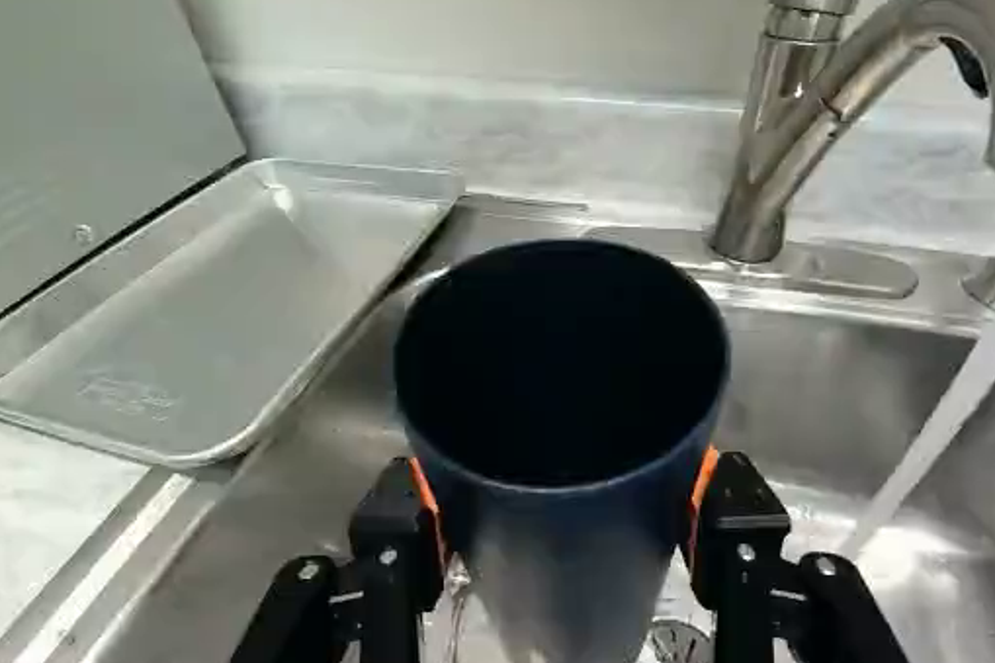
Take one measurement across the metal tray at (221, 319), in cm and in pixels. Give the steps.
Physical size ~ 33.2 cm
Edges: (47, 432), (448, 174)
Size in the image = sqrt((448 - 47)**2 + (432 - 174)**2) = 477 px
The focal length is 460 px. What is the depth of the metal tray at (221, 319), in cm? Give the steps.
Distance from the camera = focal length * physical size / size in the image = 460 * 33.2 / 477 = 32.0 cm
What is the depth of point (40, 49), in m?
0.28
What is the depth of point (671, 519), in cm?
10.8
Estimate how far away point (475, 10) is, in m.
0.39
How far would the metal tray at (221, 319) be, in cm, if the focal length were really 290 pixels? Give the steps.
Distance from the camera = focal length * physical size / size in the image = 290 * 33.2 / 477 = 20.2 cm
